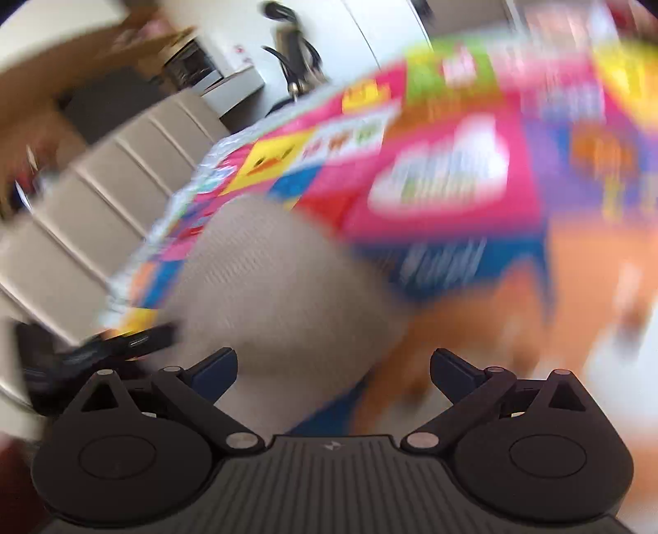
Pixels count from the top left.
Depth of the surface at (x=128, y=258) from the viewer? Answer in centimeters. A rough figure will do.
Roughly 68 centimeters from the viewpoint.
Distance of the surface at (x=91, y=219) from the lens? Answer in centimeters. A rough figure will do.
It's roughly 59 centimeters from the lens.
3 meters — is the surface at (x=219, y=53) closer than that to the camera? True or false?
True
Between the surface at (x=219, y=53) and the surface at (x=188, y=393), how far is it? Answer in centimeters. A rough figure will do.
Roughly 233 centimeters in a straight line.
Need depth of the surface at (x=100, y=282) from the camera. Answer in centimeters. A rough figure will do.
About 59 centimeters.
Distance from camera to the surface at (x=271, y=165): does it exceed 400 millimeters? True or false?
True
